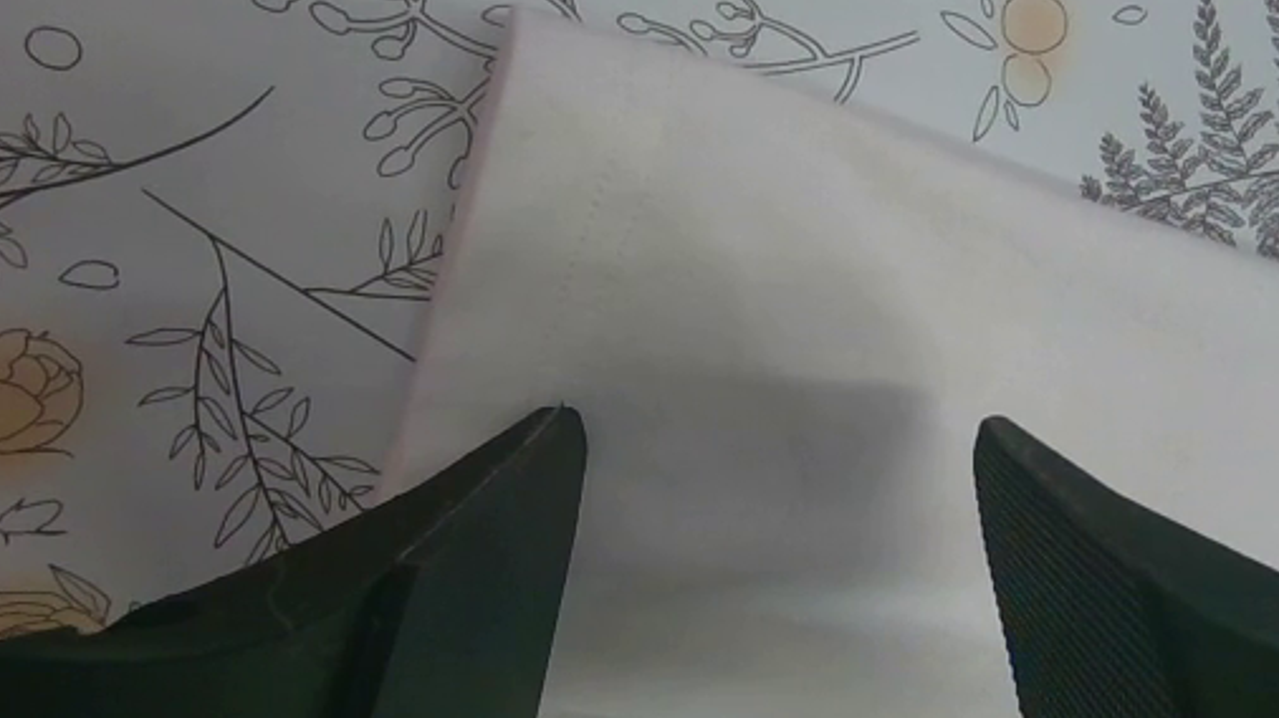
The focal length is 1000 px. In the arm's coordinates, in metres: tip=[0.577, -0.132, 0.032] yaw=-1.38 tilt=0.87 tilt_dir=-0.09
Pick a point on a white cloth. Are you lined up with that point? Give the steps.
White cloth: at (825, 284)
Where the gripper would land if it went straight down: (746, 424)
Gap right in the picture: about 0.012 m
Gap up in the picture: about 0.022 m
Picture right, in the arm's axes = (cos(yaw), sin(yaw)) = (cos(-1.38), sin(-1.38)) = (0.190, -0.982)
Picture up, in the arm's axes = (-sin(yaw), cos(yaw)) = (0.982, 0.190)
Move = gap right * picture right + gap up * picture up = 0.012 * (0.190, -0.982) + 0.022 * (0.982, 0.190) = (0.024, -0.008) m
New position = tip + move = (0.577, -0.132) + (0.024, -0.008) = (0.601, -0.140) m
Length of the move = sqrt(0.024^2 + (-0.008)^2) = 0.025 m
Lined up (within 0.02 m)? 0.025 >= 0.02, so no
